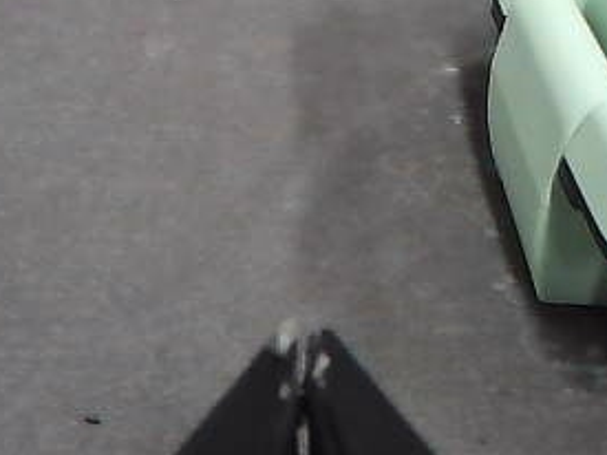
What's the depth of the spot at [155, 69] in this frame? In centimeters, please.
roughly 39.6 cm

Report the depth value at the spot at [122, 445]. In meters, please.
roughly 0.258 m

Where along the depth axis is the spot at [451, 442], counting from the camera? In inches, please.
roughly 10.6 in

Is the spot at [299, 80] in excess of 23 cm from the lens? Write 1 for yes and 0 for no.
1

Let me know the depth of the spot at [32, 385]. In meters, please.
roughly 0.269 m

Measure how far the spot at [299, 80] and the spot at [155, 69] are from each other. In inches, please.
roughly 2.3 in

